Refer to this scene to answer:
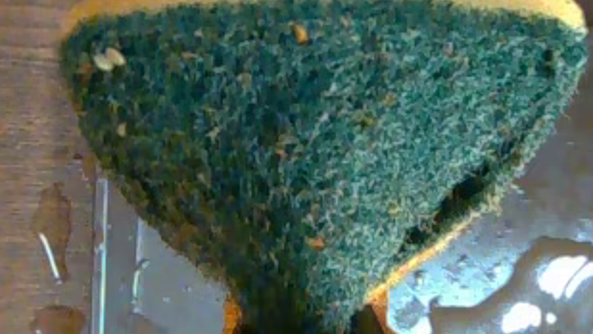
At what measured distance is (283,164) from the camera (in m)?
0.067

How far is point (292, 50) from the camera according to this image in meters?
0.062

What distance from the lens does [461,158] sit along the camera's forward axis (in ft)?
0.235

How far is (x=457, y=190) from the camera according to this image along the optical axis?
0.244 ft

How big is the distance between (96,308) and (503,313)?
0.518 ft

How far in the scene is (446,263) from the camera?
0.805ft

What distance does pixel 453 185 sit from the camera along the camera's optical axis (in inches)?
2.90

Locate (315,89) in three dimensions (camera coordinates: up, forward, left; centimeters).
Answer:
(0.8, 6.4, -0.2)

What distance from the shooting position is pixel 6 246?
0.204m

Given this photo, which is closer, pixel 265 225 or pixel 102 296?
pixel 265 225

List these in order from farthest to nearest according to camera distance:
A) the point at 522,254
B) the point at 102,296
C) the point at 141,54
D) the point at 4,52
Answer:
the point at 522,254 > the point at 102,296 > the point at 4,52 > the point at 141,54

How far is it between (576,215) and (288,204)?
21.9 centimetres

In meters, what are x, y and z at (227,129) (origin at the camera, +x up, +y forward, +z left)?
(0.004, 0.066, 0.007)

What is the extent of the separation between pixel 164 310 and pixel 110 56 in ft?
0.559

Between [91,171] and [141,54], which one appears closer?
[141,54]

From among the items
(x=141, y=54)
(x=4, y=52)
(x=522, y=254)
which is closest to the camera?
(x=141, y=54)

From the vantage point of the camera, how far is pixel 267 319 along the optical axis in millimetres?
75

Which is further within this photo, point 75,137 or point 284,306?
point 75,137

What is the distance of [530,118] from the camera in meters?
0.072

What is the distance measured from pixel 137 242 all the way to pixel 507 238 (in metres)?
0.141

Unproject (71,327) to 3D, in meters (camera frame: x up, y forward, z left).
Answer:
(-0.053, 0.218, 0.075)

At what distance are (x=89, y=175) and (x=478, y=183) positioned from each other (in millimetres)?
155
